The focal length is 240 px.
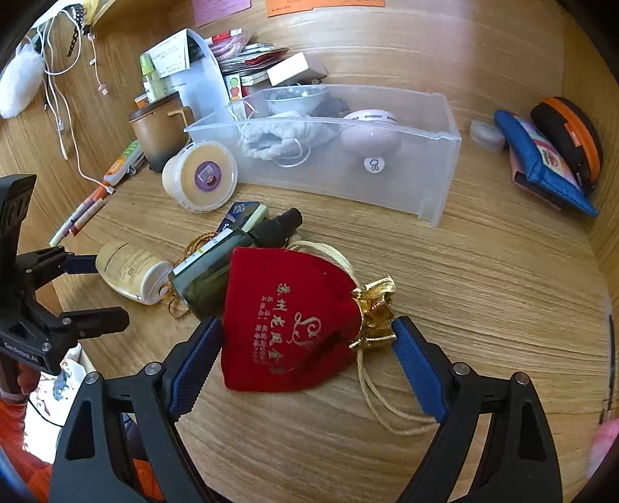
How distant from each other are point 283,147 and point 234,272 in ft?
0.401

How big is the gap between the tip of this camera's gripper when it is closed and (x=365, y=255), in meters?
0.063

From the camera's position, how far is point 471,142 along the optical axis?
0.887ft

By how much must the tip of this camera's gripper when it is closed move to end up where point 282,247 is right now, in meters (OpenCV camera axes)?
(-0.016, -0.042, 0.022)

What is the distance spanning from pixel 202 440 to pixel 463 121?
497 mm

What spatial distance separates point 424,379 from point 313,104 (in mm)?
335

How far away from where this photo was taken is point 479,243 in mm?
153

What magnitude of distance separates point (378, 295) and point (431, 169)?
0.099m

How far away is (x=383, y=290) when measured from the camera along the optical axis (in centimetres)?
10.5

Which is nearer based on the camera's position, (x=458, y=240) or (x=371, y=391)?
(x=371, y=391)

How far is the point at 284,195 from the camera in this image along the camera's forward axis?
21.8 cm

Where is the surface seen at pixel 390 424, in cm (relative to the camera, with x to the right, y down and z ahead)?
(4.2, 8.2, 9.0)

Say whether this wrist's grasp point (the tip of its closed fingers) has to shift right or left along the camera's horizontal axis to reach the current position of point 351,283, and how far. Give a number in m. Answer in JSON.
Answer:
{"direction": "right", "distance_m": 0.020}

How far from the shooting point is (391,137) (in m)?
0.135

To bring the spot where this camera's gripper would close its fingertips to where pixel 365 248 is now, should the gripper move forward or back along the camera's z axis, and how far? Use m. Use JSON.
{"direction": "forward", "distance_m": 0.036}

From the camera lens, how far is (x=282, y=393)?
0.109m

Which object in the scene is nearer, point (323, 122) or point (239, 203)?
point (323, 122)

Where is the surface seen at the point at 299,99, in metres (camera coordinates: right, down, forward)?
(-0.009, -0.224, 0.287)

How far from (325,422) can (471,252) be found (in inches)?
6.03

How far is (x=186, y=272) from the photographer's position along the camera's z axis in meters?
0.116

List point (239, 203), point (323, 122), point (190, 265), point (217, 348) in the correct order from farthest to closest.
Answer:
point (239, 203) → point (323, 122) → point (190, 265) → point (217, 348)

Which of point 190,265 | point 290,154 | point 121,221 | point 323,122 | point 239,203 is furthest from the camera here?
point 121,221

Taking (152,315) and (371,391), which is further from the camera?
(152,315)

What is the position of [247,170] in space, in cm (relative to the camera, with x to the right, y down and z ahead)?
(-5.8, -8.7, 22.3)

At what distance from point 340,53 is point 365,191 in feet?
1.007

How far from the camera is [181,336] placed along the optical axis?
0.135 meters

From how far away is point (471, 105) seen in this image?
0.259 metres
